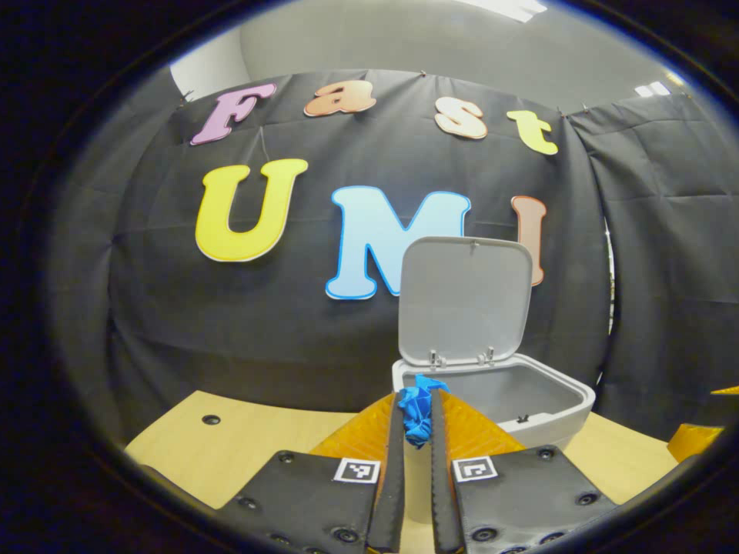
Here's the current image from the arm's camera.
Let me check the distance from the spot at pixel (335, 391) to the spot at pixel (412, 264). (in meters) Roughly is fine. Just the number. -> 0.50
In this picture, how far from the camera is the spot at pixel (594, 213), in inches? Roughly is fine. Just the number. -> 27
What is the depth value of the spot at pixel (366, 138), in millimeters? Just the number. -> 640
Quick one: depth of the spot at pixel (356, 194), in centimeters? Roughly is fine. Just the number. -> 63
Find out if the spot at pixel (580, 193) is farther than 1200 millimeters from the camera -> No.
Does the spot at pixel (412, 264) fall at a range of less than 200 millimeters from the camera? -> No.
